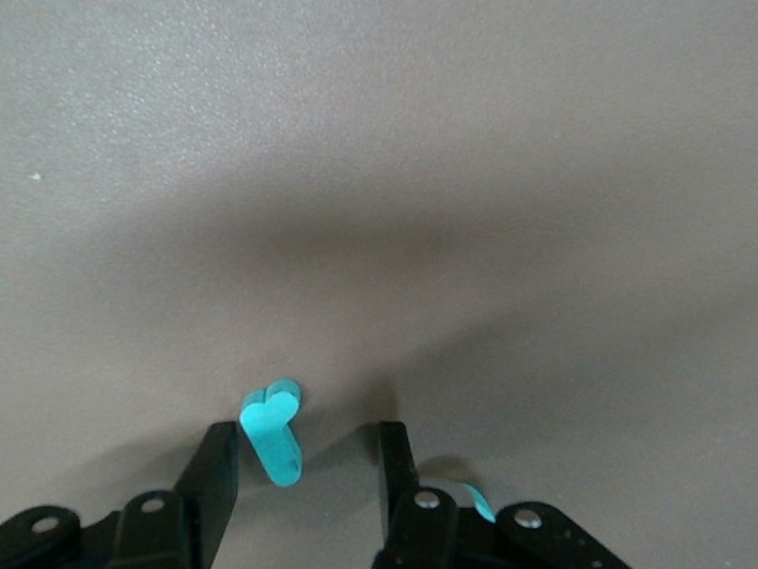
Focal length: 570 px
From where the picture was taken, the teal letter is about 6 in away.
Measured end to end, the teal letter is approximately 1 in.
